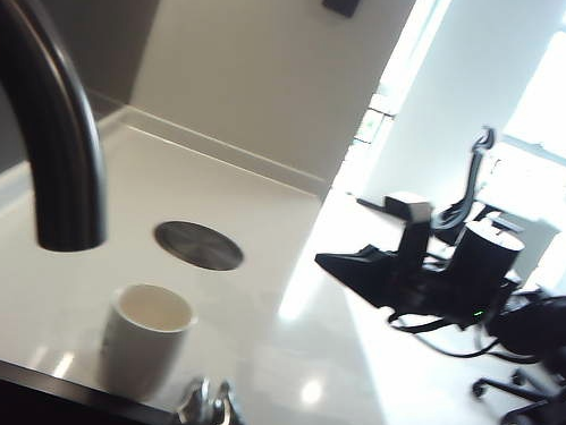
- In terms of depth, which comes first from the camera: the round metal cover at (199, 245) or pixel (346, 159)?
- The closer one is the round metal cover at (199, 245).
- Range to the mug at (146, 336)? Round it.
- That's 0.5 metres.
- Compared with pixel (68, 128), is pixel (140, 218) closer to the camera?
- no
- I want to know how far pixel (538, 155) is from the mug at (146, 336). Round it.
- About 4.1 metres.
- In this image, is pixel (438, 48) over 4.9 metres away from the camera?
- no
